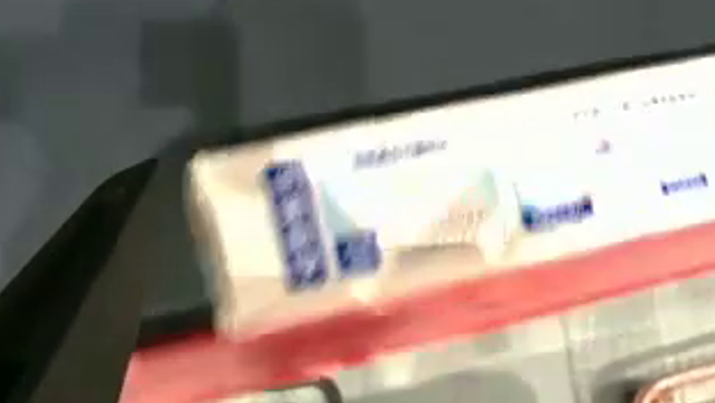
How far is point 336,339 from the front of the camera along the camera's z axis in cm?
22.6

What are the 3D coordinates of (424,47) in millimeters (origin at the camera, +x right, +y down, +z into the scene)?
(22, -49, 242)

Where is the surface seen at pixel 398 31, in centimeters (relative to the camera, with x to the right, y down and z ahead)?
(1.4, -5.4, 24.2)

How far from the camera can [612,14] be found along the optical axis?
257mm

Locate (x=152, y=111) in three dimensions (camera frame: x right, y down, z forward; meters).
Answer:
(-0.058, -0.025, 0.221)

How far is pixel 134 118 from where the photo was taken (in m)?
0.219

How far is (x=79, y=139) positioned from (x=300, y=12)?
7.5cm

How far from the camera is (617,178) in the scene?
209 millimetres

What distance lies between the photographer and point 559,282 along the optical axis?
0.240 m

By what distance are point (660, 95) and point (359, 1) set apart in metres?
0.097

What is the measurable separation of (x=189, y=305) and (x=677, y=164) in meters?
0.144

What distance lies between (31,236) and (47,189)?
13 mm

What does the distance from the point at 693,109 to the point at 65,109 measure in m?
0.177

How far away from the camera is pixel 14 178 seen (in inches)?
8.24

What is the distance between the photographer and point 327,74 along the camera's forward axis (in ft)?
0.771

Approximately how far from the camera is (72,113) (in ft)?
0.710

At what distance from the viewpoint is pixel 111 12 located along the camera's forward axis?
225 millimetres

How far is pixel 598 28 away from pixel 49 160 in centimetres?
17.8
